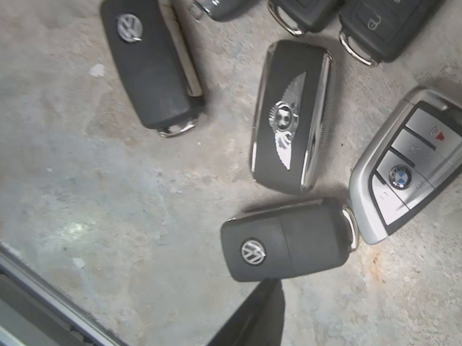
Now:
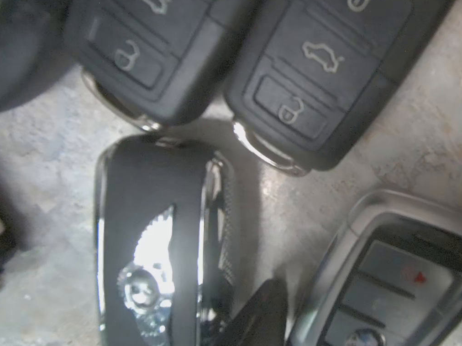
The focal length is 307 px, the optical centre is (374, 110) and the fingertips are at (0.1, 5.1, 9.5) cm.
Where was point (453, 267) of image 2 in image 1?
[461, 133]
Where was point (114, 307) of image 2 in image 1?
[263, 129]
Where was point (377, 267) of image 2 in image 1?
[417, 126]
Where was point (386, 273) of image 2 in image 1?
[421, 130]
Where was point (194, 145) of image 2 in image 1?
[317, 47]
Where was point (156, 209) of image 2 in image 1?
[296, 73]
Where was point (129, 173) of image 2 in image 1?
[286, 53]
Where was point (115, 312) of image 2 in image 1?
[264, 132]
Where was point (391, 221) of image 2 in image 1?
[428, 98]
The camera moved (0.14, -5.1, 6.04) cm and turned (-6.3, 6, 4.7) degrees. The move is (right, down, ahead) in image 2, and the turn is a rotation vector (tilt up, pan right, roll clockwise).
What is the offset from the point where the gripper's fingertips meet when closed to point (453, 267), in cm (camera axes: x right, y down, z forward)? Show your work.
In image 1: (461, 133)
Lens distortion: small
With the camera's turn undone = (461, 133) rotated by (6.3, -6, -4.7) degrees = (427, 93)
Shift in y = 93 − 267 = -174 px
Pixels from centre = 93 − 110 = -17 px
Depth = (focal length × move down − pixels from centre × move ahead) ÷ shift = (307 × (-5.1) − (-17) × 6.04) ÷ (-174) = (-1565.7 − (-102.68)) ÷ (-174) = -1463.02 ÷ (-174) = 8.4 cm
Right of the camera ≈ 2.2 cm
Down from the camera ≈ 4.0 cm
Offset = (right, down, depth) − fingertips = (2.2, 4.0, 8.4) − (0.1, 5.1, 9.5) = (2.1, -1.1, -1.1) cm
Between the fingers? maybe
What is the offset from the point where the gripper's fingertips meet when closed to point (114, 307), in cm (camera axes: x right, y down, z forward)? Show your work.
In image 1: (263, 129)
Lens distortion: small
With the camera's turn undone = (263, 129) rotated by (6.3, -6, -4.7) degrees = (226, 106)
Shift in y = 106 − 307 = -201 px
Pixels from centre = 106 − 110 = -4 px
Depth = (focal length × move down − pixels from centre × move ahead) ÷ shift = (307 × (-5.1) − (-4) × 6.04) ÷ (-201) = (-1565.7 − (-24.16)) ÷ (-201) = -1541.54 ÷ (-201) = 7.7 cm
Right of the camera ≈ -6.6 cm
Down from the camera ≈ 4.6 cm
Offset = (right, down, depth) − fingertips = (-6.6, 4.6, 7.7) − (0.1, 5.1, 9.5) = (-6.7, -0.5, -1.8) cm
Between the fingers? no
